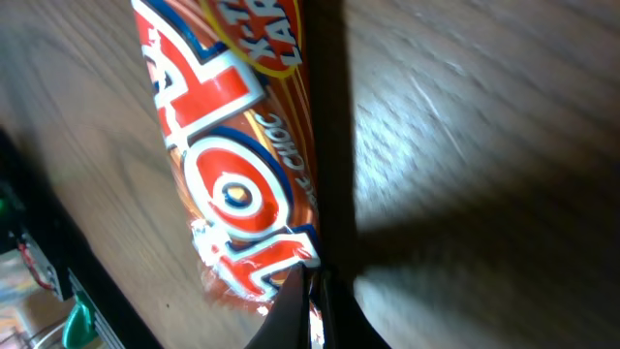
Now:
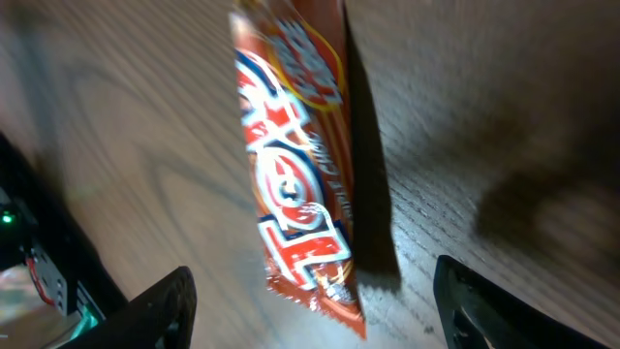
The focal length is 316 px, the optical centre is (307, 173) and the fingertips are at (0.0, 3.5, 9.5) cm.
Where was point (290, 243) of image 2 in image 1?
[241, 256]
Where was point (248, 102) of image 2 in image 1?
[156, 68]
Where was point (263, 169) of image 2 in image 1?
[195, 170]
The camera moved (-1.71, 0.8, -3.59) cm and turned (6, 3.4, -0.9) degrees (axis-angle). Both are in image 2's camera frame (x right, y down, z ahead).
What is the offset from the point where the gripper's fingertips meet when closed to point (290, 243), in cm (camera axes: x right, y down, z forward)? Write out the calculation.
In image 1: (241, 256)
Lens distortion: small
Without the rotation = (241, 256) rotated by (-6, -3.4, 0.9) degrees = (217, 293)
Shift in x = 217 - 290 = -73 px
Pixels from centre = 217 - 307 = -90 px
Depth = (focal length × move right - pixels from centre × move ahead) / shift = (316 × (-1.71) - (-90) × (-3.59)) / (-73) = (-540.36 - 323.1) / (-73) = -863.46 / (-73) = 11.8 cm
Right of the camera = (x - centre x) × depth / focal length = (290 - 307) × 11.8 / 316 = -0.6 cm
Down from the camera = (y - centre y) × depth / focal length = (243 - 173) × 11.8 / 316 = 2.6 cm
Offset = (right, down, depth) - fingertips = (-0.6, 2.6, 11.8) - (0.0, 3.5, 9.5) = (-0.6, -0.9, 2.3) cm
Between the fingers? no
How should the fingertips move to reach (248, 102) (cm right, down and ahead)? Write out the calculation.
In image 1: (156, 68)
Lens distortion: small
Without the rotation = (156, 68) rotated by (-6, -3.4, 0.9) degrees = (139, 99)
Shift in x = 139 - 248 = -109 px
Pixels from centre = 139 - 307 = -168 px
Depth = (focal length × move right - pixels from centre × move ahead) / shift = (316 × (-1.71) - (-168) × (-3.59)) / (-109) = (-540.36 - 603.12) / (-109) = -1143.48 / (-109) = 10.5 cm
Right of the camera = (x - centre x) × depth / focal length = (248 - 307) × 10.5 / 316 = -2.0 cm
Down from the camera = (y - centre y) × depth / focal length = (102 - 173) × 10.5 / 316 = -2.4 cm
Offset = (right, down, depth) - fingertips = (-2.0, -2.4, 10.5) - (0.0, 3.5, 9.5) = (-2.0, -5.9, 1.0) cm
Between the fingers? no
